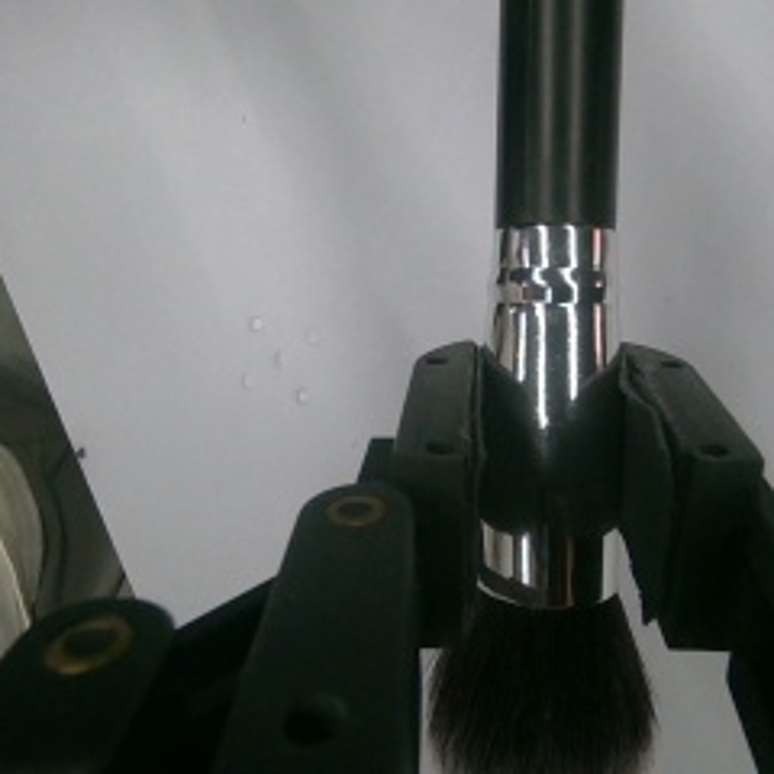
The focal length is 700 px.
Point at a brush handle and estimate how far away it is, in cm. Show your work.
Pixel: (562, 33)
Endpoints: (502, 113), (618, 116)
Size in the image = sqrt((618 - 502)^2 + (116 - 113)^2) = 116 px
True size ≈ 1.4 cm
Depth = focal length * true size / size in the image = 700 * 1.4 / 116 = 8.4 cm
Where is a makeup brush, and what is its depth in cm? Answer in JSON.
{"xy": [543, 707], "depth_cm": 8.3}
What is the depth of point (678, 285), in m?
0.169
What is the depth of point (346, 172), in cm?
17.9
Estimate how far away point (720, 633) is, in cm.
7.2
